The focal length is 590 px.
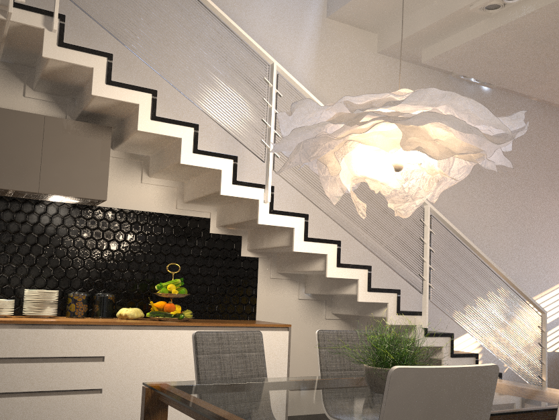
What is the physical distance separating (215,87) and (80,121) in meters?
1.13

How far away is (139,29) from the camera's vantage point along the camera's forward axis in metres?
3.80

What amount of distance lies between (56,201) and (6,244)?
1.48 feet

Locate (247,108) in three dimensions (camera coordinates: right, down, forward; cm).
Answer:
(-22, -70, 413)

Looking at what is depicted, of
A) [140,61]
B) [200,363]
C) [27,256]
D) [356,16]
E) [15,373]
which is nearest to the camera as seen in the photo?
[200,363]

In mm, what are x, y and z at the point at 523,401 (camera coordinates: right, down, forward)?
(986, 774, 2360)

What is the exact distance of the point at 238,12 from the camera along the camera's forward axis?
5.27 metres

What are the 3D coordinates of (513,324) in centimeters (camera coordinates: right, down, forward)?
(207, 101, 520)

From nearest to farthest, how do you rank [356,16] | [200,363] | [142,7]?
[200,363] < [142,7] < [356,16]

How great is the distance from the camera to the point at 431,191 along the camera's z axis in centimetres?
269

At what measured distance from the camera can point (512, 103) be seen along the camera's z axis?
22.7 feet

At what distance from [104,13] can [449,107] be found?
2.32 m

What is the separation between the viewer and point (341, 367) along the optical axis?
334cm

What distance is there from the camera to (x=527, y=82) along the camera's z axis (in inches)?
246

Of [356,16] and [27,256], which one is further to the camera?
[356,16]

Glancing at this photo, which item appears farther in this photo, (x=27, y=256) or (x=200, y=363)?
(x=27, y=256)

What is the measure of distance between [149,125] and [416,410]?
8.92 ft

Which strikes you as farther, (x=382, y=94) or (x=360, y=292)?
(x=360, y=292)

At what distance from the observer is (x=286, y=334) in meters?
4.47

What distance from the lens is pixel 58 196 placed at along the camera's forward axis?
407cm

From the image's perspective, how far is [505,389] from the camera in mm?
2684

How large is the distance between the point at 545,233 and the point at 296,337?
3583 millimetres

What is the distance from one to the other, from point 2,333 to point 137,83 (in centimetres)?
218
